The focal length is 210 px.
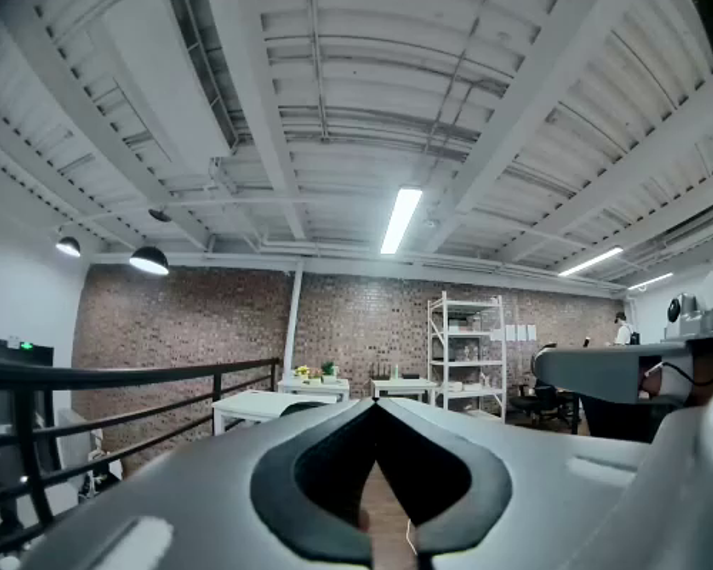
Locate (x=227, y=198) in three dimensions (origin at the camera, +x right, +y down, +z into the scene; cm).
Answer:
(-135.2, -90.5, 203.0)

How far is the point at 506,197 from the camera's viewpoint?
219.8cm

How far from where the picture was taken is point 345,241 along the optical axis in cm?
361.0

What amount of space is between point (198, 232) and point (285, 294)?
1795 mm

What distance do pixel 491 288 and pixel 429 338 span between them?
1.628 m

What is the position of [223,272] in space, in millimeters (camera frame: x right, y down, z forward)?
(-2261, -221, 3391)

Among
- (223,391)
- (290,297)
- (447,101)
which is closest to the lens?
(447,101)

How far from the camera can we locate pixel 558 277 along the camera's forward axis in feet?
10.884

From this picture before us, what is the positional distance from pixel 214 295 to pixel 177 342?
3.425ft

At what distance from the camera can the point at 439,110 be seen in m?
1.369

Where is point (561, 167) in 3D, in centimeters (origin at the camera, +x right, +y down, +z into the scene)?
(210.9, -128.8, 154.4)

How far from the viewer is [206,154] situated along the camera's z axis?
1.509 m

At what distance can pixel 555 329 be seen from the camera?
3393mm

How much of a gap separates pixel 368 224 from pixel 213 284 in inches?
107.86

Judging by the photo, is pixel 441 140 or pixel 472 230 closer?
pixel 441 140

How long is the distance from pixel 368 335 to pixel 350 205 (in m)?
1.895

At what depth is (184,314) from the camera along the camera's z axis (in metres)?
3.153

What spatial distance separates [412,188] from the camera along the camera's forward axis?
1.549 meters

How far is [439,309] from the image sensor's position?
11.014 feet

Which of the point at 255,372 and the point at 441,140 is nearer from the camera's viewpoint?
the point at 441,140

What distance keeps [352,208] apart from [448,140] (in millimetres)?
1459

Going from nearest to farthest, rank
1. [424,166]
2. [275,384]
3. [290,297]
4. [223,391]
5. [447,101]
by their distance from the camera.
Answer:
[447,101]
[223,391]
[424,166]
[275,384]
[290,297]
